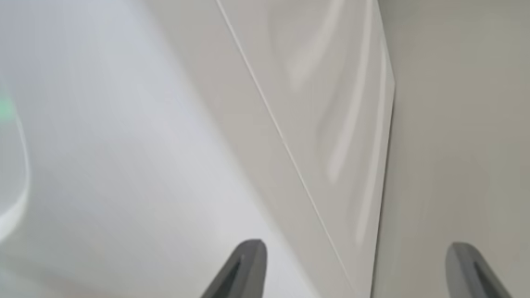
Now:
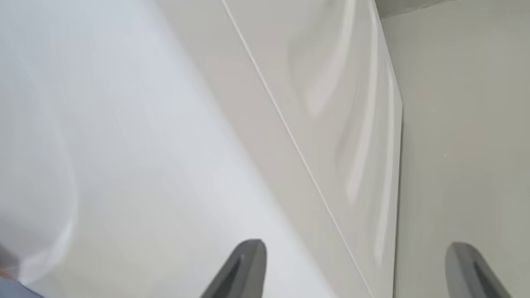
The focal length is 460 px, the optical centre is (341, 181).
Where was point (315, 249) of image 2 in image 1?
[289, 232]
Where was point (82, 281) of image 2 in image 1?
[40, 253]
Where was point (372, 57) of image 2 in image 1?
[364, 32]
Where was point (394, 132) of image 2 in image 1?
[383, 113]
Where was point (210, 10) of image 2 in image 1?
out of view
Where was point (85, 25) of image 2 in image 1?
out of view
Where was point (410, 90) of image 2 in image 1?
[404, 70]
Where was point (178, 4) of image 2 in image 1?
out of view
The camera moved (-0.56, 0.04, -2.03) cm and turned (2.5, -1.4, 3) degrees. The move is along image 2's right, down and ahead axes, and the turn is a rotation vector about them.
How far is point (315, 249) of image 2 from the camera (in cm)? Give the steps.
Match in image 1: (289, 232)
Lens distortion: small
Corrected for the turn = (289, 232) rotated by (-2.5, 1.4, -3) degrees = (303, 255)
Parallax in x = 303 - 315 = -12 px
Pixels from centre = 303 - 341 = -38 px
Depth = (focal length * move right - pixels from centre * move ahead) / parallax = (460 * (-0.56) - (-38) * (-2.03)) / (-12) = (-257.6 - 77.14) / (-12) = -334.74 / (-12) = 27.9 cm
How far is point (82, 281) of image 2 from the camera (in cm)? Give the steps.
Match in image 1: (40, 253)
Lens distortion: small
Corrected for the turn = (40, 253) rotated by (-2.5, 1.4, -3) degrees = (58, 288)
Parallax in x = 58 - 82 = -24 px
Pixels from centre = 58 - 341 = -283 px
Depth = (focal length * move right - pixels from centre * move ahead) / parallax = (460 * (-0.56) - (-283) * (-2.03)) / (-24) = (-257.6 - 574.49) / (-24) = -832.09 / (-24) = 34.7 cm
